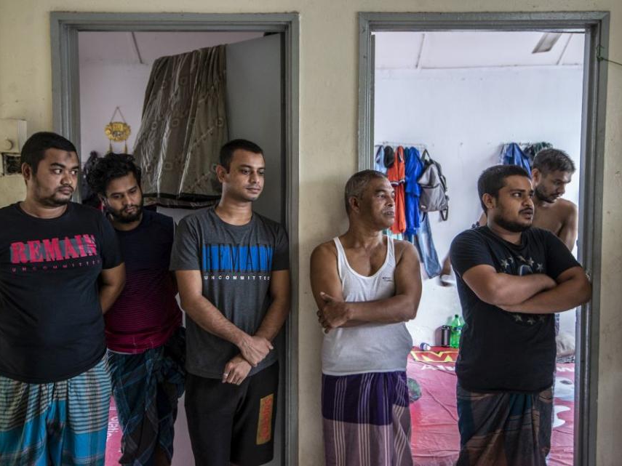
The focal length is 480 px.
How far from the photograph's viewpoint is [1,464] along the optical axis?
1740mm

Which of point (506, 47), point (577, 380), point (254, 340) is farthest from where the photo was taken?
point (506, 47)

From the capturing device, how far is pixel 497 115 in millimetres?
4548

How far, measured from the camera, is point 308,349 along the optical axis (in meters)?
2.10

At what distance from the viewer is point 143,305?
2022 millimetres

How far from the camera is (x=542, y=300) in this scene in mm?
1829

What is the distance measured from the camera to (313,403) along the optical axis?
6.92 ft

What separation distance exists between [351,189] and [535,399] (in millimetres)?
1102

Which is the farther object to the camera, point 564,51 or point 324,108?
point 564,51

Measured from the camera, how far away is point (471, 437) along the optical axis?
193cm

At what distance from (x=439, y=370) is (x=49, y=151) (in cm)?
335

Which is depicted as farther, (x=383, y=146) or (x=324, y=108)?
(x=383, y=146)

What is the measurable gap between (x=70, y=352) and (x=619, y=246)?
7.47 feet

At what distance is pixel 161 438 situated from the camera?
2.05m

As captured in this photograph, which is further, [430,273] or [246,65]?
[430,273]

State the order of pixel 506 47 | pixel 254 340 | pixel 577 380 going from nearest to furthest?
pixel 254 340, pixel 577 380, pixel 506 47

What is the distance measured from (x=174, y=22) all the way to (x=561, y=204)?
7.23 ft

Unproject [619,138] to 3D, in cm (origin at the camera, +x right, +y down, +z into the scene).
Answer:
(132, -40, 208)

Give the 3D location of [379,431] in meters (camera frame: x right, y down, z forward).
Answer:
(0.27, 0.77, 1.87)

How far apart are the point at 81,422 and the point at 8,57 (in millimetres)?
1540

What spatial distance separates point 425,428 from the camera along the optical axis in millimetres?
2985

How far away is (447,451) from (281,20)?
242 centimetres

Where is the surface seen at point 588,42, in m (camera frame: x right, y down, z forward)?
(1.22, -0.84, 2.14)
